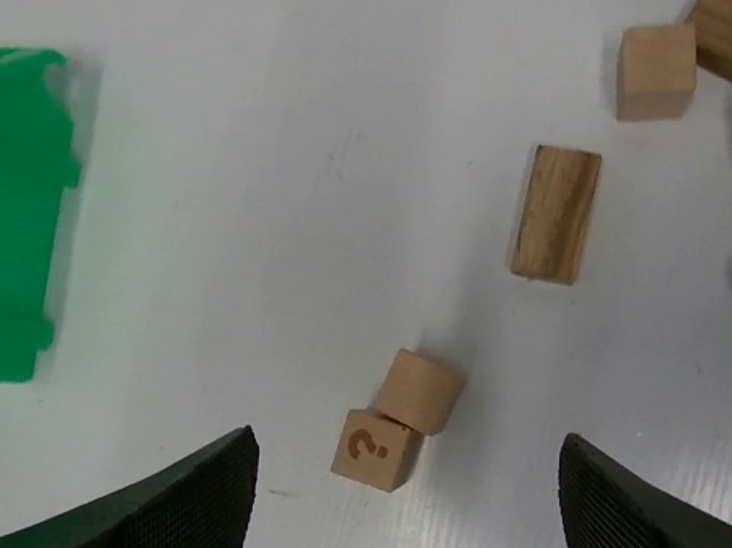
Operator: If x were measured leftward from the right edge, which of the light bar at (556,214) and the image centre would have the higher x, the centre or the object?
Robot: The centre
Operator: Suppose the frame were flipped horizontally; would the light bar at (556,214) then be rightward of the question-mark cube at (379,449)?
Robot: No
Operator: If objects were handed over in order from the top of the image to the bottom, which of the question-mark cube at (379,449) or the light bar at (556,214) would be handed over first?
Robot: The light bar
